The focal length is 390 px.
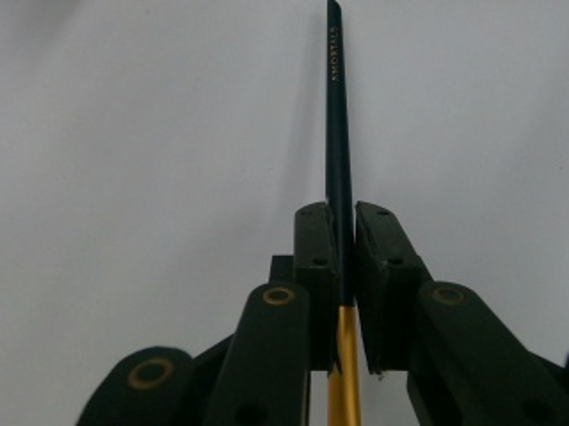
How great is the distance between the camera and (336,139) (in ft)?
0.34

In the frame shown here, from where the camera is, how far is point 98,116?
14.5 cm

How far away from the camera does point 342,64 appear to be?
130 millimetres

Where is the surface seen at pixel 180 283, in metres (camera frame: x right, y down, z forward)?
(-0.035, 0.024, 0.132)

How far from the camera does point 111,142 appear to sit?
14.3cm

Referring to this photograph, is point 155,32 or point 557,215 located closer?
point 557,215

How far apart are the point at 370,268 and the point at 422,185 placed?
6.5 centimetres

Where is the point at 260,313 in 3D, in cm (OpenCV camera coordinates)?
(-0.4, 1.7, 6.7)

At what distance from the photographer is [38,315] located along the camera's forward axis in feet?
0.44

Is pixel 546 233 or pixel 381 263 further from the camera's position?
pixel 546 233

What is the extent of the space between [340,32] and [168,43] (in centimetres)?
6.5

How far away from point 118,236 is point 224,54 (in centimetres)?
7.7

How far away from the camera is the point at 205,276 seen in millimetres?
132

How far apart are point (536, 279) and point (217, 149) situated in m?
0.12

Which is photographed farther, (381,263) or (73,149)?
(73,149)

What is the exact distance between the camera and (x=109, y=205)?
138 mm

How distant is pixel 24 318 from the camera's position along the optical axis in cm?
13.3

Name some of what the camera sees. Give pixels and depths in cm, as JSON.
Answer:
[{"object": "dark green pencil", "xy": [335, 134], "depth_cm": 10.7}]
